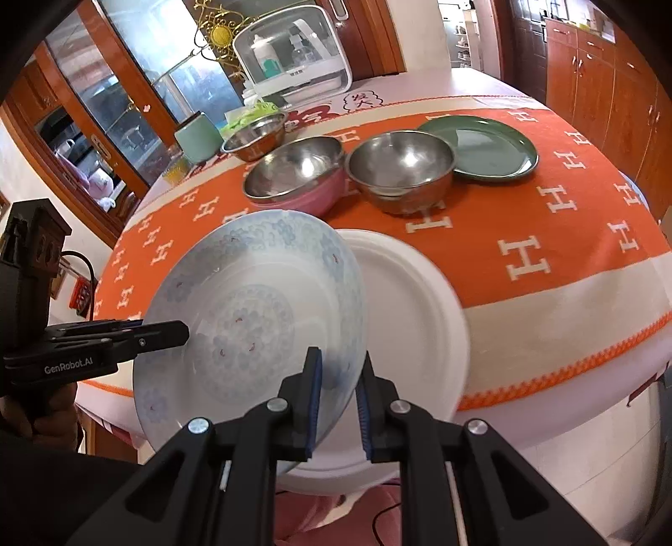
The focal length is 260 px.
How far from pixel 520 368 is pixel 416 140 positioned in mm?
245

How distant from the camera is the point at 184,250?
35.7 cm

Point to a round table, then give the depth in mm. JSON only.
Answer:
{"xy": [546, 294], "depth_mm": 165}

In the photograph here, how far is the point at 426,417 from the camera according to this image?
70 millimetres

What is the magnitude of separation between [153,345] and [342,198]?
0.252 meters

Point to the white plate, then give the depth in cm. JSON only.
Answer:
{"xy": [416, 311], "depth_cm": 18.9}

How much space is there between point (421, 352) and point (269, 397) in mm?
107

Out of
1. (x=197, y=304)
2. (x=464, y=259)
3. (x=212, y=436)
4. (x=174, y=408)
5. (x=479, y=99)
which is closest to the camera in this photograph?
(x=212, y=436)

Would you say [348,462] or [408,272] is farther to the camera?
[408,272]

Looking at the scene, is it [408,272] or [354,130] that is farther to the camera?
[354,130]

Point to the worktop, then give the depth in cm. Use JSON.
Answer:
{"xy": [546, 234], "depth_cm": 18.9}

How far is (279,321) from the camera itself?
15.2cm

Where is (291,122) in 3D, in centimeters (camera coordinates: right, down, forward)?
(-11.0, -40.2, 51.5)

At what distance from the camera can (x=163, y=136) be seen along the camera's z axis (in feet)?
2.171

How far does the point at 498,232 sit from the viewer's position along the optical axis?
0.687ft

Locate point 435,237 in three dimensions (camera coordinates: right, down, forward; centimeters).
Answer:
(9.4, -4.9, 22.9)

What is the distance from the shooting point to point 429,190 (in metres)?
0.200

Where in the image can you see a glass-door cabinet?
(104, 113)

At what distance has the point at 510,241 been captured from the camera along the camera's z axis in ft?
0.658

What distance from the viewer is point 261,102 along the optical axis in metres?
0.515

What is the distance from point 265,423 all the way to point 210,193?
0.487 m
